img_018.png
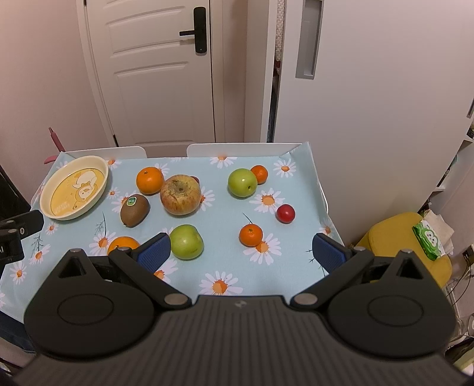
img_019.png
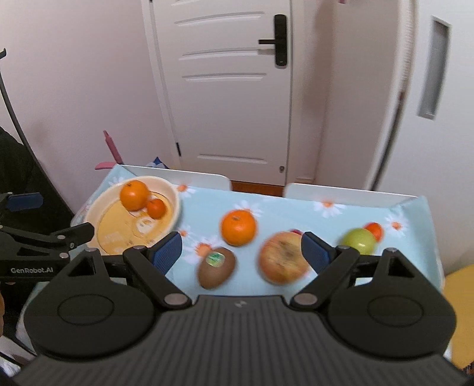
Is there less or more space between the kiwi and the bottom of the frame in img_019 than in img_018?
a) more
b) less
b
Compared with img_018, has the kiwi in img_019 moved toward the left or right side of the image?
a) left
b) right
b
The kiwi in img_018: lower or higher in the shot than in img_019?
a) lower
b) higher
b
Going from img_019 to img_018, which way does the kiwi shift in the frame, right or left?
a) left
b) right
a
